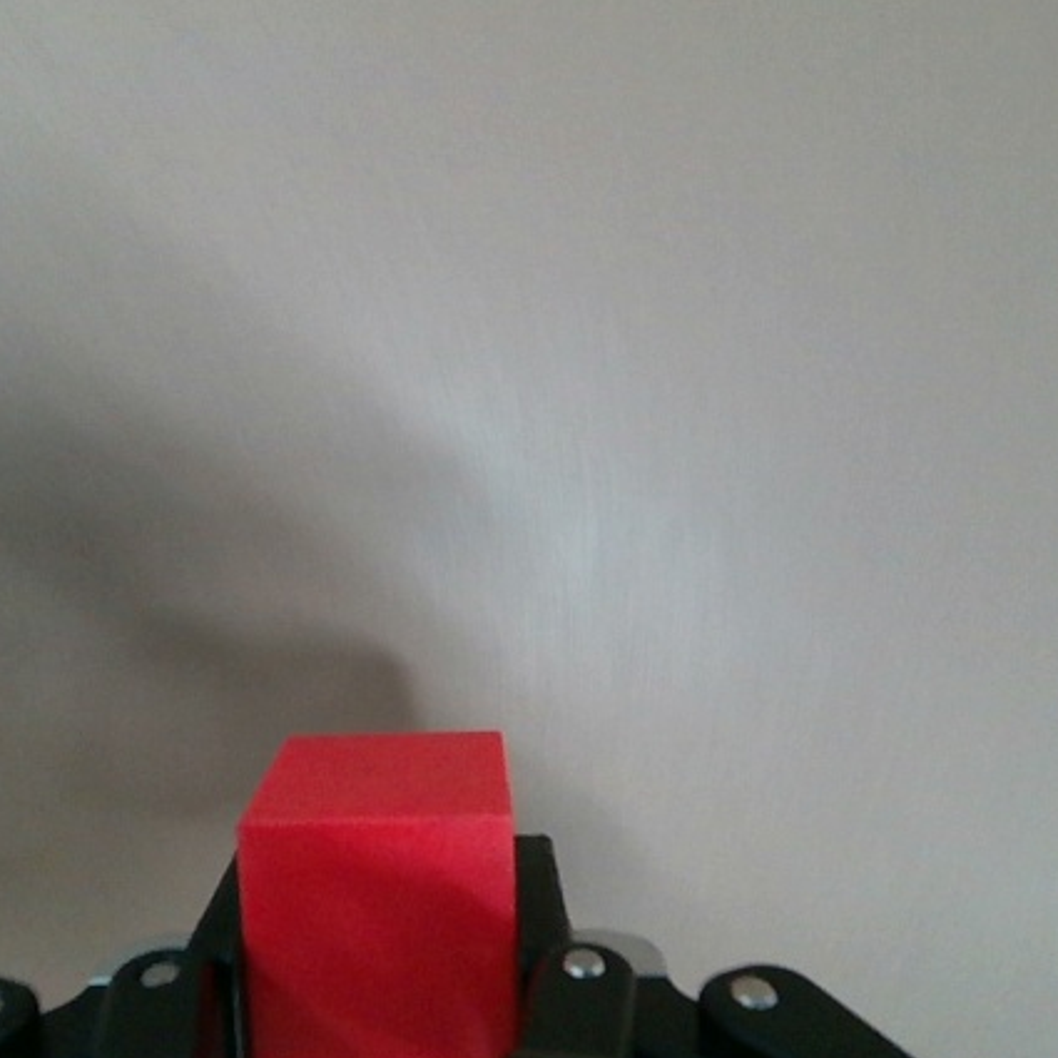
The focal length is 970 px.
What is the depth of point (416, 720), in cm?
19.9
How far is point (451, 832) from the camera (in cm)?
11.9
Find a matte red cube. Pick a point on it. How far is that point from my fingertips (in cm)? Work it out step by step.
Where the fingertips would meet: pixel (395, 887), depth ≈ 16.4 cm
Matte red cube: pixel (372, 837), depth ≈ 11.9 cm
Forward = object depth − fingertip depth = 11.9 − 16.4 = -4.5 cm
Right of the fingertips ≈ 0.0 cm
Down from the fingertips ≈ -2.2 cm
Total distance = √(forward² + right² + down²) = √((-4.5)² + 0.0² + (-2.2)²) = 5.0 cm
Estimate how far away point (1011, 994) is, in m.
0.215
